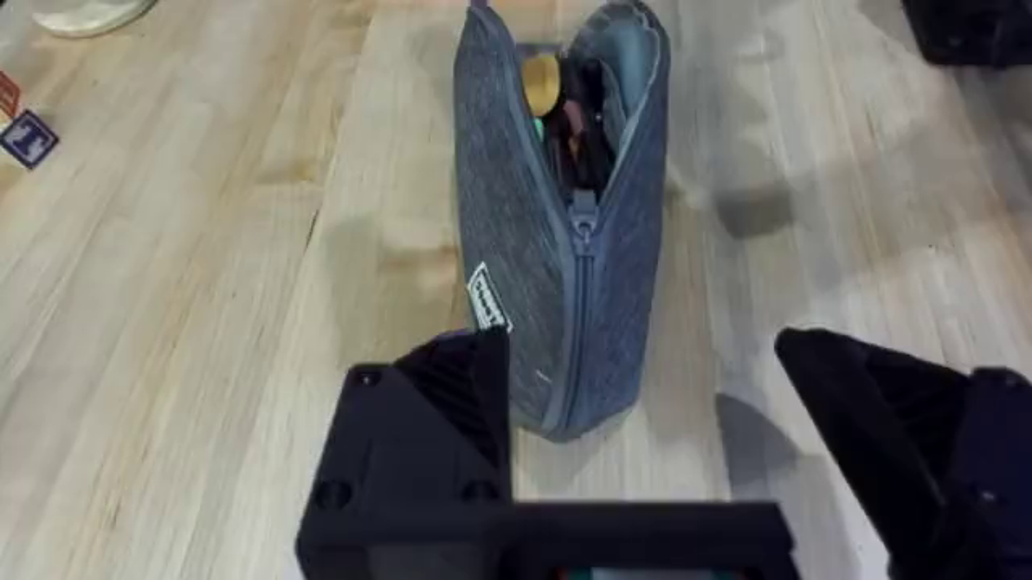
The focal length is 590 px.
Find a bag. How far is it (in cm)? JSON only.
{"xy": [560, 255], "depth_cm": 22.2}
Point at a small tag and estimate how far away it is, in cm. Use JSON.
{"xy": [486, 300], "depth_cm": 26.6}
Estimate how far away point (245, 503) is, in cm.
27.5
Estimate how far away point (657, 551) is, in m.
0.097
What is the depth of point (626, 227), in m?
0.238
